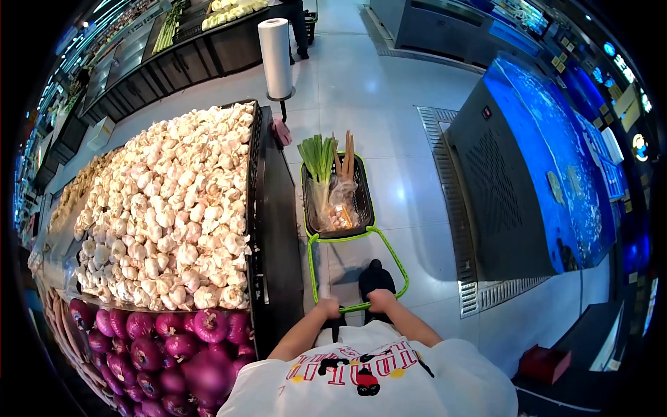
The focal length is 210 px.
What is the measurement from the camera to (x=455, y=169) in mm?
1697

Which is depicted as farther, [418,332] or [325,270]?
[325,270]

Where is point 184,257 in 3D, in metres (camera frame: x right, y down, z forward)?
(-0.419, 0.128, 0.445)

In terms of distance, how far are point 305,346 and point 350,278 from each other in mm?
967

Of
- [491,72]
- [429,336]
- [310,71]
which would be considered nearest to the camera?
[429,336]

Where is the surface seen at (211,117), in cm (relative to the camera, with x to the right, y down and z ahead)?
(-49.4, -35.0, 64.5)

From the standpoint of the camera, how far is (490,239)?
130.1cm

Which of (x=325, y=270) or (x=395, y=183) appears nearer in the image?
(x=325, y=270)

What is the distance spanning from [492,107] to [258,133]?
1.487m

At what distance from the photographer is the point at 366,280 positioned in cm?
130.7

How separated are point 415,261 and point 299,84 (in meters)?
2.069

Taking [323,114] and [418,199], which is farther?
[323,114]

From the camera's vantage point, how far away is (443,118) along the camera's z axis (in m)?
1.881

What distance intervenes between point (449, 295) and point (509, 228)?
67.3 cm

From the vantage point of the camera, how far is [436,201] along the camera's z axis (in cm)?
159.5

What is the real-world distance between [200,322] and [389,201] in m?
1.490

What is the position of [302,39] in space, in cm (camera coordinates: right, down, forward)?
(-44.9, -193.4, 182.8)

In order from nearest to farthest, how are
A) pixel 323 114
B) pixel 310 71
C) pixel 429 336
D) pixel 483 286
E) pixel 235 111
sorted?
pixel 429 336 → pixel 235 111 → pixel 483 286 → pixel 323 114 → pixel 310 71

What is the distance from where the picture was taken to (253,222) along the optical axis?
2.165 ft

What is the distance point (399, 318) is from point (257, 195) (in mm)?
599

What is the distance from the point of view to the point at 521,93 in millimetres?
866

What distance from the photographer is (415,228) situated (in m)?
1.551

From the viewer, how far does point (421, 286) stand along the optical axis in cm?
143.4
